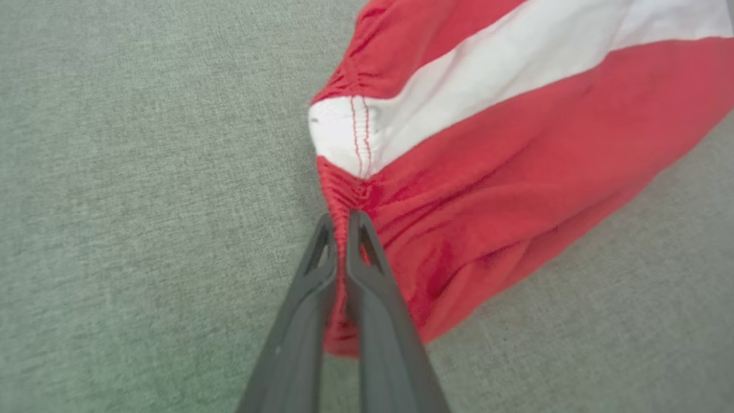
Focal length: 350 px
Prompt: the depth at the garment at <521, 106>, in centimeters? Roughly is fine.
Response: 13 centimeters

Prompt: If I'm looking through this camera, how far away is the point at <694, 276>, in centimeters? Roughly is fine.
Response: 16 centimeters

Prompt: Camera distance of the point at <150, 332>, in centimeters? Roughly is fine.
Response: 10 centimeters

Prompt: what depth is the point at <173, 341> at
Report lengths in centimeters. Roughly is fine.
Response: 10 centimeters

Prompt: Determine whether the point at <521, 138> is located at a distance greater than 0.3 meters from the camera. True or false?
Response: False

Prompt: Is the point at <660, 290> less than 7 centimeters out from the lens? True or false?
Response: False

